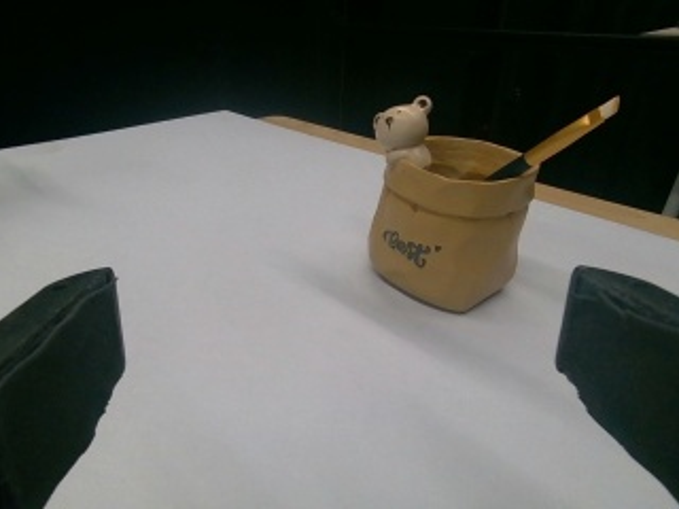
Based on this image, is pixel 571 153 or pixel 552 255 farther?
pixel 571 153

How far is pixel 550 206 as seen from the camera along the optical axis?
406 mm

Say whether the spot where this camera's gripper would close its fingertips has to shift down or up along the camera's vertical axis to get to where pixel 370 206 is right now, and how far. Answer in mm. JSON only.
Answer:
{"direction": "up", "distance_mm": 47}

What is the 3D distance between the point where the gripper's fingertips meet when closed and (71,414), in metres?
0.063

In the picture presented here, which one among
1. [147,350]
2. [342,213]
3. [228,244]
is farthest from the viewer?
[342,213]

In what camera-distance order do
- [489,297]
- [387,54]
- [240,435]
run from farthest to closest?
[387,54], [489,297], [240,435]

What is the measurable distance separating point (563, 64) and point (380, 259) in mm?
1918

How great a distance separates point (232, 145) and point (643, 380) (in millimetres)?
522

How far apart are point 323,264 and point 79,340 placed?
238 millimetres

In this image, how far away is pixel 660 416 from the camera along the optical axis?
0.069 m

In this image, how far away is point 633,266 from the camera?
1.054 ft

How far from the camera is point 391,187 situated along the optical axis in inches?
10.09

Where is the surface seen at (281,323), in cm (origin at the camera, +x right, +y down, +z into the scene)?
(-3.2, 3.7, 24.9)

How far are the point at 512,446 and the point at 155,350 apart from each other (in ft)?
0.543

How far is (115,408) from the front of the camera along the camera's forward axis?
0.624ft

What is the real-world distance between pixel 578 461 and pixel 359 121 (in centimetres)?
154.5

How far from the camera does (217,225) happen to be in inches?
13.79

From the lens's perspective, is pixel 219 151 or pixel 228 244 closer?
pixel 228 244

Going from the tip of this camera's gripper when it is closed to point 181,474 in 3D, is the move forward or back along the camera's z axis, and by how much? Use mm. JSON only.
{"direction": "forward", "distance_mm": 54}

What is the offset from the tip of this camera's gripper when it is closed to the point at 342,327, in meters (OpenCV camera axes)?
(0.003, 0.033, 0.135)

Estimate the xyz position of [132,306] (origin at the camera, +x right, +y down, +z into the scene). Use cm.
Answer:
(-11.9, 3.0, 25.4)

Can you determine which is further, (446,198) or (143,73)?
(143,73)

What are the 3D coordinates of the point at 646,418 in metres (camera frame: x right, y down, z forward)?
(0.045, 0.024, 0.072)

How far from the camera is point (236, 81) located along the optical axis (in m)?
1.450

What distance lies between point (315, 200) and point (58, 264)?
207 millimetres

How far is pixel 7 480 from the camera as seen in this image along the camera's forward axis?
0.175 feet

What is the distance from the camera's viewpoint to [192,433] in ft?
0.597
